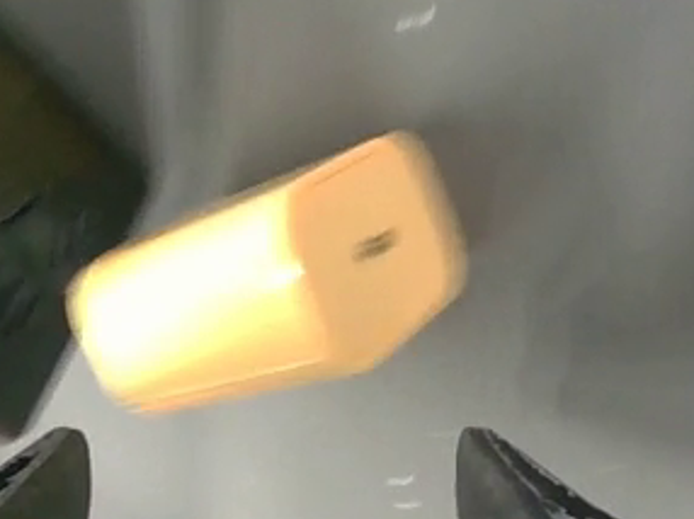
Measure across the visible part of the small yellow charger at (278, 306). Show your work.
Actual size ≈ 2.7 cm
Edges: (233, 200), (310, 378)
Size in the image = √((310 − 233)² + (378 − 200)²) = 194 px
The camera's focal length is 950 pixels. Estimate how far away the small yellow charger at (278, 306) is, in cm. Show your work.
Distance from the camera = focal length × actual size / size in the image = 950 × 2.7 / 194 = 13.2 cm
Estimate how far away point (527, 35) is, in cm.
13.6
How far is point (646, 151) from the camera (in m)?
0.134
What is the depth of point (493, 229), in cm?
15.1
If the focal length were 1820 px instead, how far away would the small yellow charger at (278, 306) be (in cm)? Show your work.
Distance from the camera = focal length × actual size / size in the image = 1820 × 2.7 / 194 = 25.3 cm
